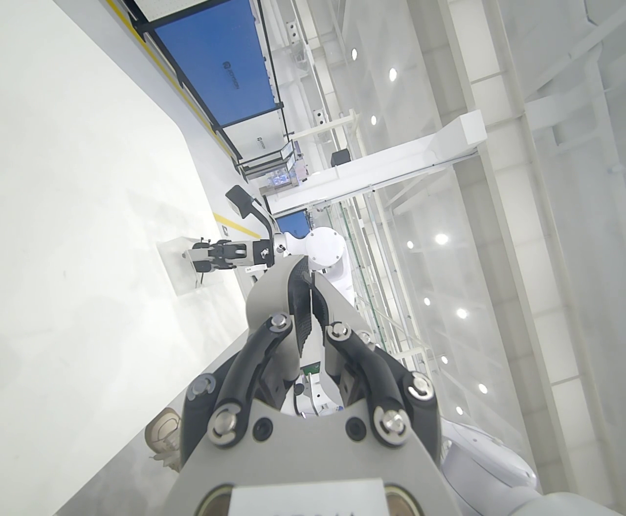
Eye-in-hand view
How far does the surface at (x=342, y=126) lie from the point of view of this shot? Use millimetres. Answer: Around 4170 mm.
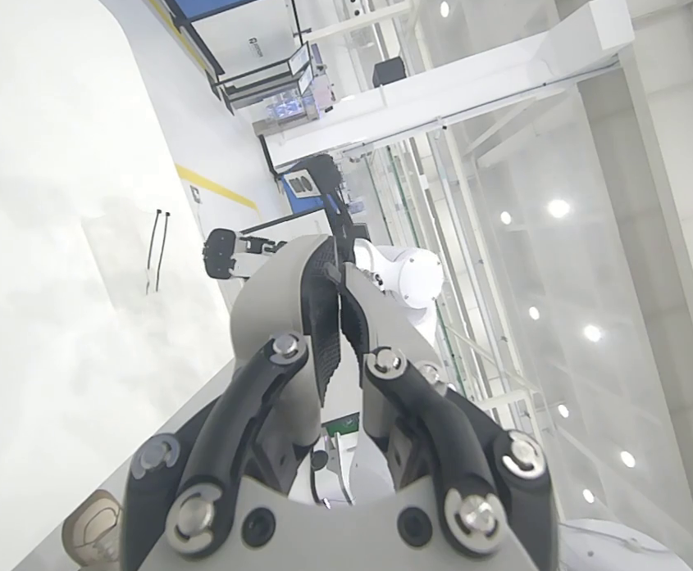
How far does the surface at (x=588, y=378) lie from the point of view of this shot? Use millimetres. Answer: Around 3809 mm.
